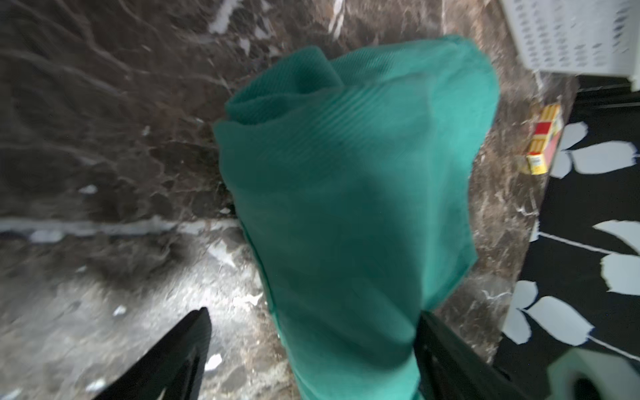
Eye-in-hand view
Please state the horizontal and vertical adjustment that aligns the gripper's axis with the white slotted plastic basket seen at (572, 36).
Right by 25.6 centimetres, up by 12.0 centimetres.
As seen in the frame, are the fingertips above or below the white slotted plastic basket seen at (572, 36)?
Below.
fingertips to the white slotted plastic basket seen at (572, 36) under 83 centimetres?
Yep.
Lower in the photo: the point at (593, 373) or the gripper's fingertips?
The point at (593, 373).
